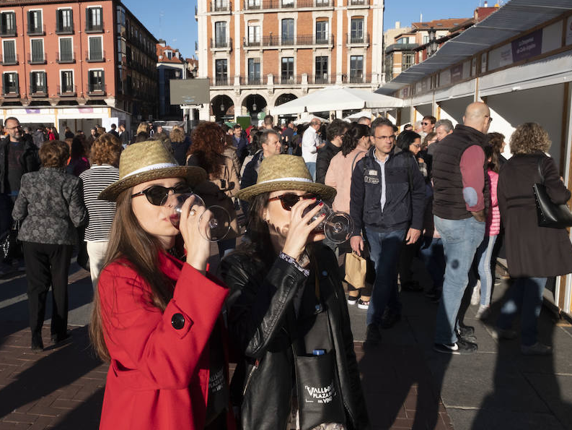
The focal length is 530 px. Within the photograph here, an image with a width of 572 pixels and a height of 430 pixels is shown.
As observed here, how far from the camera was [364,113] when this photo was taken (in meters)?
18.7

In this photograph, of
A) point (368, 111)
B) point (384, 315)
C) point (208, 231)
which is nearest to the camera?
point (208, 231)

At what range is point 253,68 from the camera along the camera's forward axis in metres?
51.4

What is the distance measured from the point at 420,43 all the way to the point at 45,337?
2758 inches

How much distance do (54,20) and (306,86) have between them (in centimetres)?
2412

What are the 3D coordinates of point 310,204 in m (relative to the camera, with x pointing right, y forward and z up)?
(0.07, 1.56, 0.03)

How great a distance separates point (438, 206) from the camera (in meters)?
4.42

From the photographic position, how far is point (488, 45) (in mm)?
7171

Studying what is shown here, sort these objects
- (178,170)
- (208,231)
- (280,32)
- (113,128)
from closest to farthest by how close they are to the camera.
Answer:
(208,231) → (178,170) → (113,128) → (280,32)

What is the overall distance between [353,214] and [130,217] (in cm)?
333

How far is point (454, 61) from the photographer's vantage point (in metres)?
8.84

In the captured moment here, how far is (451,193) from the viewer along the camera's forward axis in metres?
4.31

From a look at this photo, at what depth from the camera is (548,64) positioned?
5.47 m

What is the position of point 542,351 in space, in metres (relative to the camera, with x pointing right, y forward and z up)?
(2.09, 4.33, -1.11)

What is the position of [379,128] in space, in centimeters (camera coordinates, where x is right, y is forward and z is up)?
(82, 463, 76)

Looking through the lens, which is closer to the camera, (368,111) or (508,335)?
(508,335)

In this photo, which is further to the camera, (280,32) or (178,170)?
(280,32)

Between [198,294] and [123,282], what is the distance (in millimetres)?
259

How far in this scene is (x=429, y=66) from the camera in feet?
32.9

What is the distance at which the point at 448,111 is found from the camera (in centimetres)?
1094

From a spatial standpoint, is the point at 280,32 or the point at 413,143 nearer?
the point at 413,143

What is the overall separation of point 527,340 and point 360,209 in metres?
1.76

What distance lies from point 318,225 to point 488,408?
268cm
